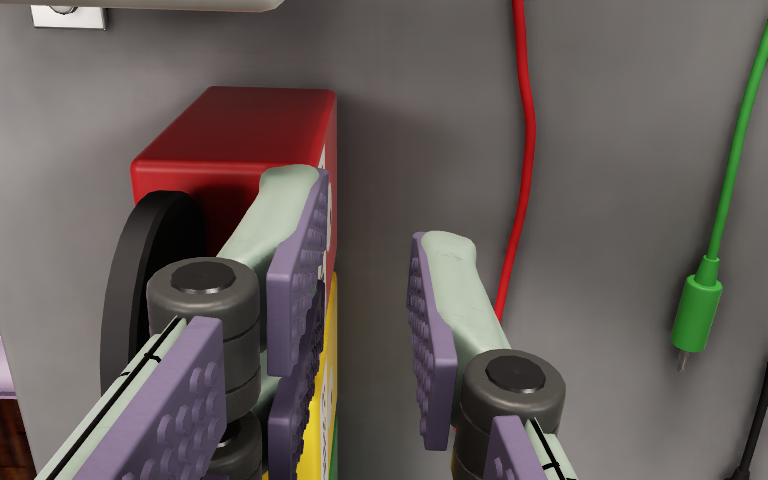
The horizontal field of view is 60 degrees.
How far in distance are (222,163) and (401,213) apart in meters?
0.10

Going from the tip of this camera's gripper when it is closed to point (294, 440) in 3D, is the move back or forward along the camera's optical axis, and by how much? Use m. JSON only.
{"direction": "back", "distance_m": 0.021}

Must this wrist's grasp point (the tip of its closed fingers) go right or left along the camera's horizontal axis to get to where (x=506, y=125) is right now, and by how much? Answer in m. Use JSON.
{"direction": "right", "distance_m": 0.047}

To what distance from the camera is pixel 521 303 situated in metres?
0.27

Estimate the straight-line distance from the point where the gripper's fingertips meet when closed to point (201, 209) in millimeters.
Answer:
56

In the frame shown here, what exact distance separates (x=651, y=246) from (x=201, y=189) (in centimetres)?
17.5

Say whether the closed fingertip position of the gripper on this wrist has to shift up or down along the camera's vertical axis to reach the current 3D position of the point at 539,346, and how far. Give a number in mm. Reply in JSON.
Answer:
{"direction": "down", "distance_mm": 31}

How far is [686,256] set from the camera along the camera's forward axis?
0.26 metres

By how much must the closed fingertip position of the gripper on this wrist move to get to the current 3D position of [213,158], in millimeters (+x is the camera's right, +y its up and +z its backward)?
(-37, 33, -30)

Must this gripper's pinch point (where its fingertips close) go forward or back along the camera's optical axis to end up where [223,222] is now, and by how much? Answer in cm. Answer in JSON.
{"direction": "forward", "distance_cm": 3.3}

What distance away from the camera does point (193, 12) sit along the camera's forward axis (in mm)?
220

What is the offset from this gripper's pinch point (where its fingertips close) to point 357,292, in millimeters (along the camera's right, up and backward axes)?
(-7, -8, -134)

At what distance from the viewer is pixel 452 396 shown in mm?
104

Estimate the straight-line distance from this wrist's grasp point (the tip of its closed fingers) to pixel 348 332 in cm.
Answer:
14.5

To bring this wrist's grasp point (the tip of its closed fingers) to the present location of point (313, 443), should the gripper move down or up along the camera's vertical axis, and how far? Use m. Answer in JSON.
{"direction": "down", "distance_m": 0.047}

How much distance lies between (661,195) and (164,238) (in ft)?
0.61

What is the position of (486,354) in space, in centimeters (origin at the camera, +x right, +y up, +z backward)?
(1.6, -1.7, -10.2)

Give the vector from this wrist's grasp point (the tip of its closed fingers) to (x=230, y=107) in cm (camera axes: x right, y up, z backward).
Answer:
(-4.3, 5.3, -7.2)

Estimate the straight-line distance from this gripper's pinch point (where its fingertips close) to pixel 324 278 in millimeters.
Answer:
67

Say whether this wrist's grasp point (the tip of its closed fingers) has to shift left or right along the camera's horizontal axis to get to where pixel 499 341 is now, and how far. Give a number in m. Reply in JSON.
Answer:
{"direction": "right", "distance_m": 0.022}
